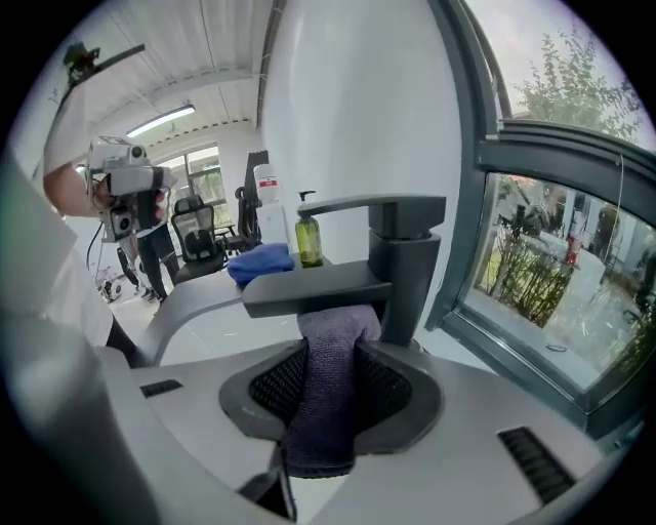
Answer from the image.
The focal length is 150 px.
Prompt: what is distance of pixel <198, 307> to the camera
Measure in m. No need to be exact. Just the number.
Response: 0.28

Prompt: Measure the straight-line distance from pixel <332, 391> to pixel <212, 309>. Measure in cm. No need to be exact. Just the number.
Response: 32

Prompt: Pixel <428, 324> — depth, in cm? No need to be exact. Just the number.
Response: 52

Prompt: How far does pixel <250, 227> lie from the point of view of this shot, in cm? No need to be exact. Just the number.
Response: 198

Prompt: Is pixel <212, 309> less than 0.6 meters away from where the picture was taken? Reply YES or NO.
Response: YES

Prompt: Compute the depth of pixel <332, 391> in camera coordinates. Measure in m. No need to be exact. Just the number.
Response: 0.09

